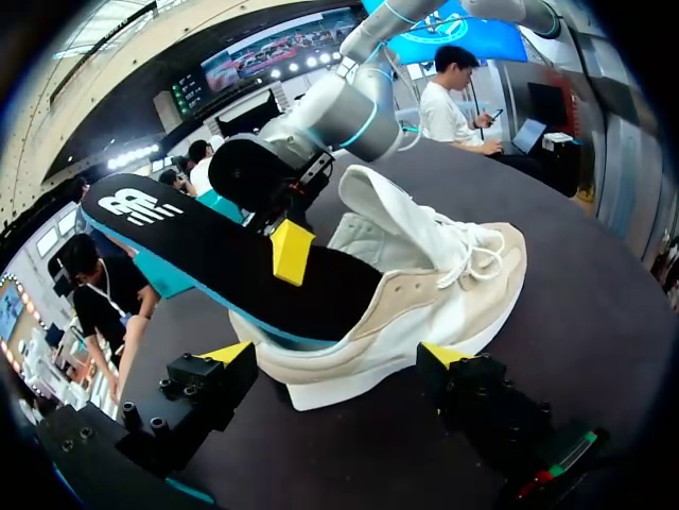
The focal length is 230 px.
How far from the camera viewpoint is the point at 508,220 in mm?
270

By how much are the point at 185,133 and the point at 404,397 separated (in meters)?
7.726

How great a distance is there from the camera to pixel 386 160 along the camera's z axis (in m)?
0.660

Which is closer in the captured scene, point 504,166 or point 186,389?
point 186,389

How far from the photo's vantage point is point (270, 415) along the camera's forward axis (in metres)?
0.179

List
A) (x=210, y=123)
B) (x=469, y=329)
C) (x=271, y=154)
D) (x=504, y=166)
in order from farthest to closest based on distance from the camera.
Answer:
(x=210, y=123)
(x=504, y=166)
(x=271, y=154)
(x=469, y=329)

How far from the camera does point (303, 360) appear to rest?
12.9cm

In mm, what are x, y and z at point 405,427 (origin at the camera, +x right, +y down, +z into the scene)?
(55, 134, 137)

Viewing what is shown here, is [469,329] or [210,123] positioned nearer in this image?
[469,329]

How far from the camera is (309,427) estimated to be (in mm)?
161

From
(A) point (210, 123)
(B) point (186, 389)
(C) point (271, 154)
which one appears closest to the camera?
(B) point (186, 389)

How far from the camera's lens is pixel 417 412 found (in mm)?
144

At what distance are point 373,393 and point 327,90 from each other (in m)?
0.336

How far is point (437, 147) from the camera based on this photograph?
64.5 cm

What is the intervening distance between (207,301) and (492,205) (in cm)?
55.1

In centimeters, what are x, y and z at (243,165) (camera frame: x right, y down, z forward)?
(-8.8, -8.9, 18.5)

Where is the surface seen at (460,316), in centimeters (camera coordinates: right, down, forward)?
(9.1, 4.1, 14.3)

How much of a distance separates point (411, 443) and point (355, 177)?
7.93 inches

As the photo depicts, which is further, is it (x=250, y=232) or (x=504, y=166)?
(x=504, y=166)

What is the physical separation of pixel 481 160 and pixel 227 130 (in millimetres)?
7018

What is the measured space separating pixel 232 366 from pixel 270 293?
0.054 metres

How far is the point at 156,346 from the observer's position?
0.320 meters

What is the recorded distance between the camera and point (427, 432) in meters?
0.127
